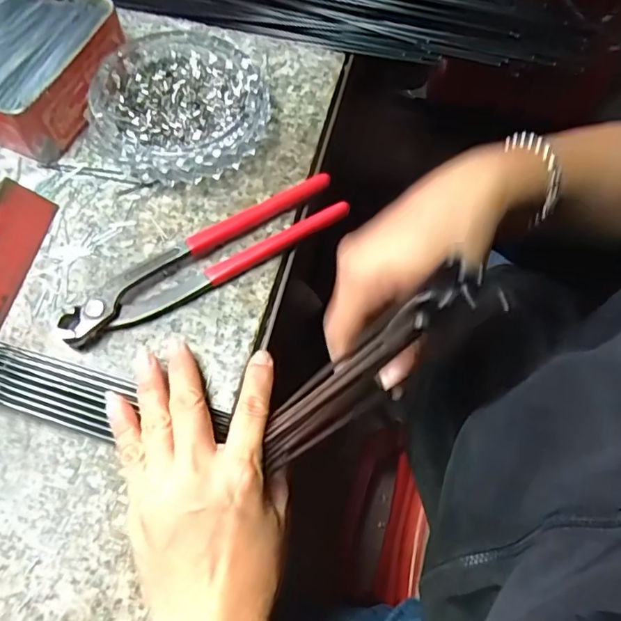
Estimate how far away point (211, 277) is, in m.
0.338
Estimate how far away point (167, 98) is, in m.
0.369
